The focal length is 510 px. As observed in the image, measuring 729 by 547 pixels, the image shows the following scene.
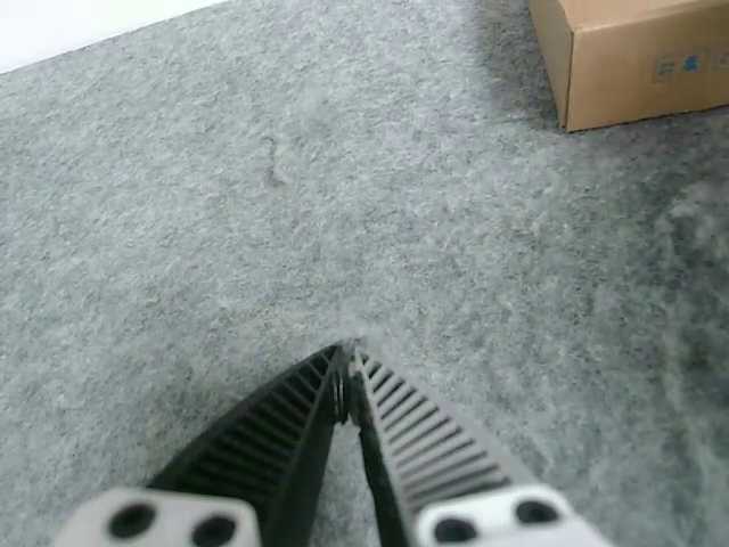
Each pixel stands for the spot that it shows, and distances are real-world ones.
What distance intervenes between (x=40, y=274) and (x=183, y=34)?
0.22 metres

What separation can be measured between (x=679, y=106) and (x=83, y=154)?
342mm

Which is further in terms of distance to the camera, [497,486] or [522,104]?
[522,104]

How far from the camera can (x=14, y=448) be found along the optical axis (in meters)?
0.23

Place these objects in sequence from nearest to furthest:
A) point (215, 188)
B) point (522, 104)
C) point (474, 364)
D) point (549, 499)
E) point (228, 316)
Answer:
point (549, 499) → point (474, 364) → point (228, 316) → point (522, 104) → point (215, 188)

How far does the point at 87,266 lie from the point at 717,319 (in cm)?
28.9

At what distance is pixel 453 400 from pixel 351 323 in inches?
2.13

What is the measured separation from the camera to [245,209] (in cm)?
27.0

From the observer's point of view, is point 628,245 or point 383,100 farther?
point 383,100

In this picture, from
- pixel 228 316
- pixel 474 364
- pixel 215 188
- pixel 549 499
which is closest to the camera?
pixel 549 499

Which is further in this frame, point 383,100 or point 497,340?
point 383,100

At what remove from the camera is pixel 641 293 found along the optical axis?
7.44 inches

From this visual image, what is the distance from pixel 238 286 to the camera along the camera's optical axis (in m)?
0.24

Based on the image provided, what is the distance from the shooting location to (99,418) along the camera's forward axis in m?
0.22

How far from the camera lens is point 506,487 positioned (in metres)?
0.08

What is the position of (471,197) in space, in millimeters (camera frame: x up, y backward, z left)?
(34, -234, -48)

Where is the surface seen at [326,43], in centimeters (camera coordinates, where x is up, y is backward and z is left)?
(14.9, -33.5, 2.5)

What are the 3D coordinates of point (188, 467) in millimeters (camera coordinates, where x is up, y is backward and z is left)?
(-32, -85, 29)

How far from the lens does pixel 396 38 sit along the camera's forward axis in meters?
0.32

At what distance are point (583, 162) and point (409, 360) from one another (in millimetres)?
119

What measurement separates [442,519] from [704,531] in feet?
0.39

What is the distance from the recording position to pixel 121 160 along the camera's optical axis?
325 mm

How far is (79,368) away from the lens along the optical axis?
240mm
